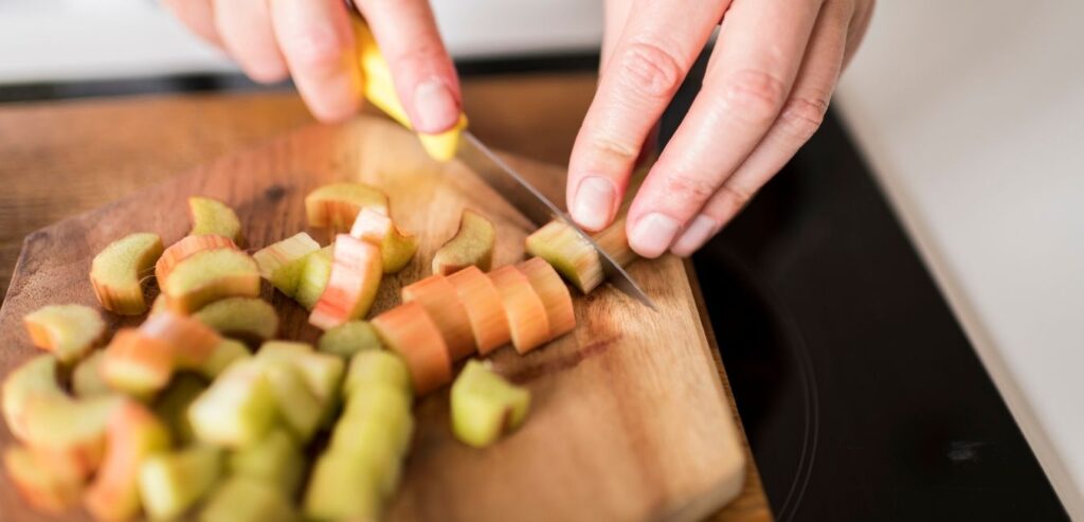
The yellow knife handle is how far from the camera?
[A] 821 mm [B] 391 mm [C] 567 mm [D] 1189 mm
[B] 391 mm
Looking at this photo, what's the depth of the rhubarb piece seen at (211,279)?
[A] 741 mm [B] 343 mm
[B] 343 mm
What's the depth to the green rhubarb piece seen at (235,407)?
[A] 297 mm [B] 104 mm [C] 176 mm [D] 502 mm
[A] 297 mm
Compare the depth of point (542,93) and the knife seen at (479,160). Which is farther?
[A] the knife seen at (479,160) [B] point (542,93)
[B] point (542,93)
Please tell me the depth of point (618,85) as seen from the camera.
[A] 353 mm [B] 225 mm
[A] 353 mm
